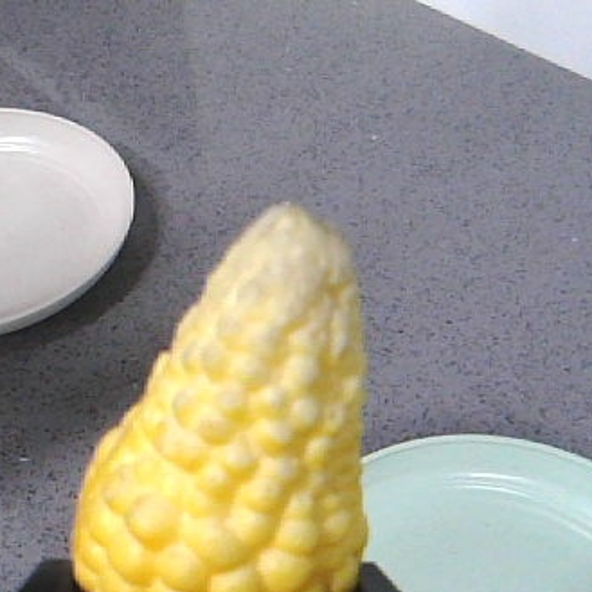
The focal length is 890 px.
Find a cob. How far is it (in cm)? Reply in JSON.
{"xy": [218, 535], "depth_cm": 9.6}
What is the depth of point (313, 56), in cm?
66.6
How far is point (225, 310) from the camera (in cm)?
9.8
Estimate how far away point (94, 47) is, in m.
0.690
